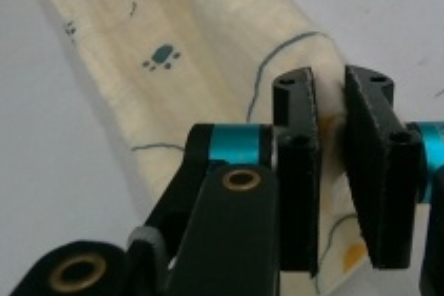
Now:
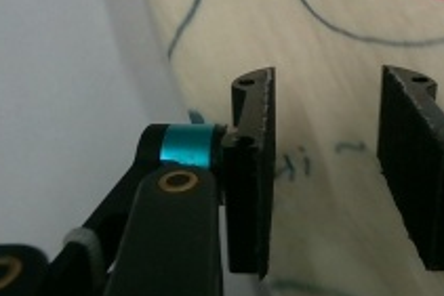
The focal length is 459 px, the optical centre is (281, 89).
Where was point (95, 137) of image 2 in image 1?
[64, 180]
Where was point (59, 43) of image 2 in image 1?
[40, 126]
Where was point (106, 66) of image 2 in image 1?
[69, 133]
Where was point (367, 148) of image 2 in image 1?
hidden
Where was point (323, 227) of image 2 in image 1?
hidden
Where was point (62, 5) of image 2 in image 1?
[41, 102]
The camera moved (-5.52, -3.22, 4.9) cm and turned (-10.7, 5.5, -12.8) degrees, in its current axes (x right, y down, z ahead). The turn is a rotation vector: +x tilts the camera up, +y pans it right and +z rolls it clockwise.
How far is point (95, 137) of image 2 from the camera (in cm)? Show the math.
Same point in image 1: (64, 180)
Lens distortion: small
With the camera's turn undone = (64, 180) rotated by (10.7, -5.5, 12.8) degrees = (4, 39)
Parallax in y = 39 − 137 = -98 px
Pixels from centre = 39 − 89 = -50 px
Depth = (focal length × move down − pixels from centre × move ahead) ÷ parallax = (459 × (-3.22) − (-50) × 4.9) ÷ (-98) = (-1477.98 − (-245)) ÷ (-98) = -1232.98 ÷ (-98) = 12.6 cm
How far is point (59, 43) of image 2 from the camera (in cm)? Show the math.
Same point in image 1: (40, 126)
Lens distortion: small
With the camera's turn undone = (40, 126) rotated by (10.7, -5.5, 12.8) degrees = (-16, -23)
Parallax in x = -16 − 59 = -75 px
Pixels from centre = -16 − 281 = -297 px
Depth = (focal length × move right − pixels from centre × move ahead) ÷ parallax = (459 × (-5.52) − (-297) × 4.9) ÷ (-75) = (-2533.68 − (-1455.3)) ÷ (-75) = -1078.38 ÷ (-75) = 14.4 cm
